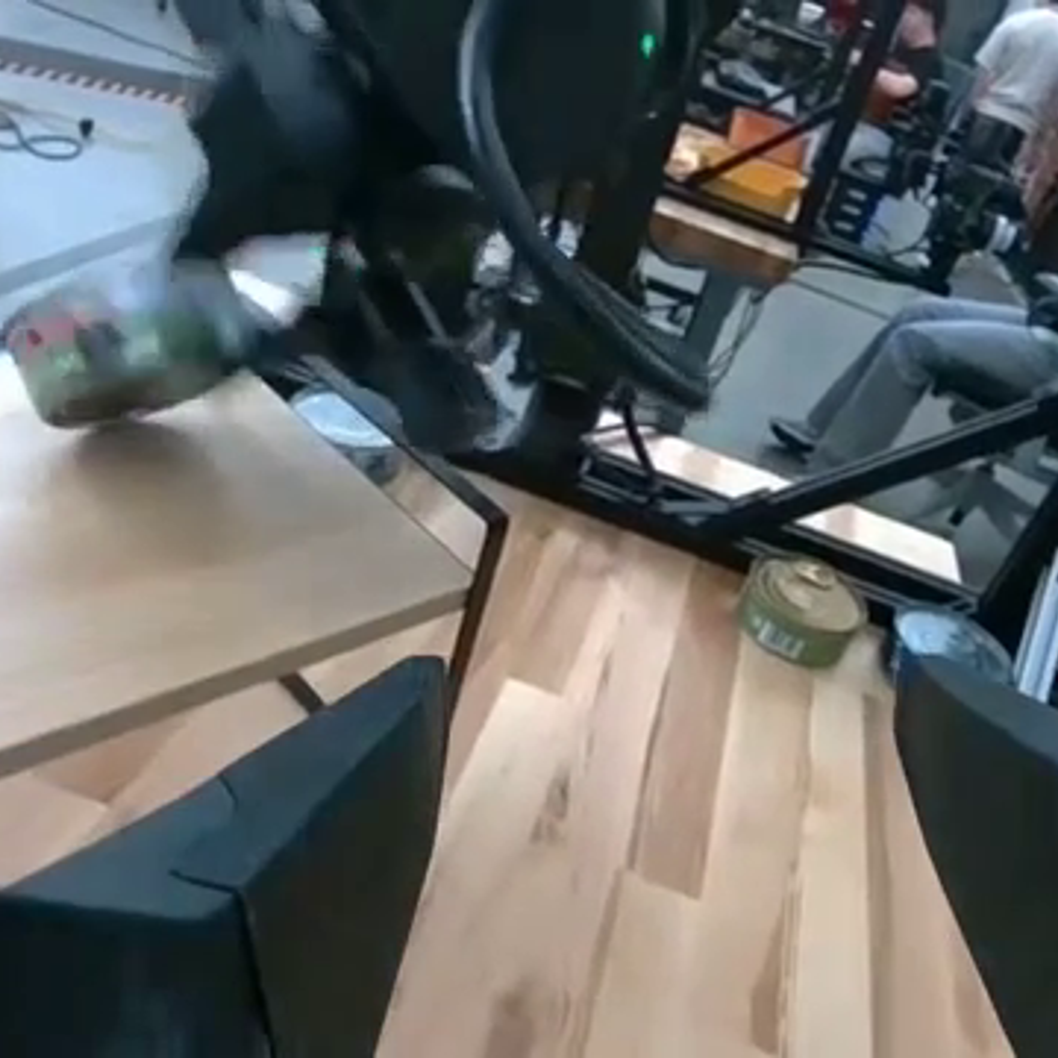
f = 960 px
The real width of the green-labelled tin at [803, 612] is roughly eighty-four millimetres.
From the lens, the green-labelled tin at [803, 612] is about six hundred forty-eight millimetres away.
